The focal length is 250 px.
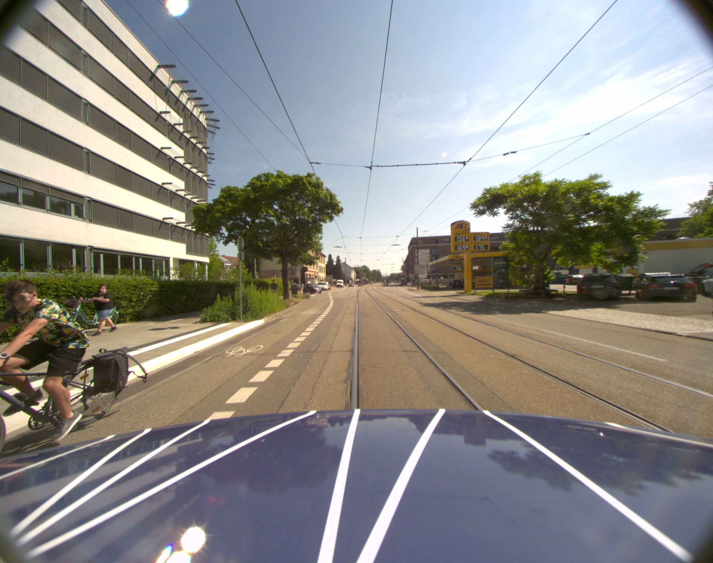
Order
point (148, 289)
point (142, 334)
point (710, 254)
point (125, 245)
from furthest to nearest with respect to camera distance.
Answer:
point (710, 254), point (125, 245), point (148, 289), point (142, 334)

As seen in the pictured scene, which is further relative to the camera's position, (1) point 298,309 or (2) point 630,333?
(1) point 298,309

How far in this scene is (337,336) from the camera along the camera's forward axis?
25.2ft

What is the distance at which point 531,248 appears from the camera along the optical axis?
19733 mm

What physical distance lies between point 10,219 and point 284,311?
13836 millimetres

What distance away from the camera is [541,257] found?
18.3m

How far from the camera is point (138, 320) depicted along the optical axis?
33.8ft

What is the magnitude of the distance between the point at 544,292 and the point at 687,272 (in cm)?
1778

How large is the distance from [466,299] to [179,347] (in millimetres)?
19418

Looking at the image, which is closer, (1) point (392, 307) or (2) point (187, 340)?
(2) point (187, 340)

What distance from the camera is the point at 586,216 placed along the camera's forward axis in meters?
18.6

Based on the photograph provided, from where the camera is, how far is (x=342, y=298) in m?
24.5

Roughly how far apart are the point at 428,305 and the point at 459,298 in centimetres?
698

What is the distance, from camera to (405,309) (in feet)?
47.0

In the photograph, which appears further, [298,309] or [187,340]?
[298,309]

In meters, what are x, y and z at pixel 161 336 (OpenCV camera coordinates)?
(-6.17, 1.65, 7.86)

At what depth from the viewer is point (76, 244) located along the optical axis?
15.1 meters

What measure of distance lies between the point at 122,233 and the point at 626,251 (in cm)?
3423

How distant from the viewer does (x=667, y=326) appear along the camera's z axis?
8.23 metres

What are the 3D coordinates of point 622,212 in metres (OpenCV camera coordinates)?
(16.66, -4.52, 15.75)

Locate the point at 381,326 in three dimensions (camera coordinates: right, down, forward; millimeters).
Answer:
(839, 1536, 9032)

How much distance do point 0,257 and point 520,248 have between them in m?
35.4

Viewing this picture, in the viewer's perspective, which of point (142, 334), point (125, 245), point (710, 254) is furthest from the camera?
point (710, 254)
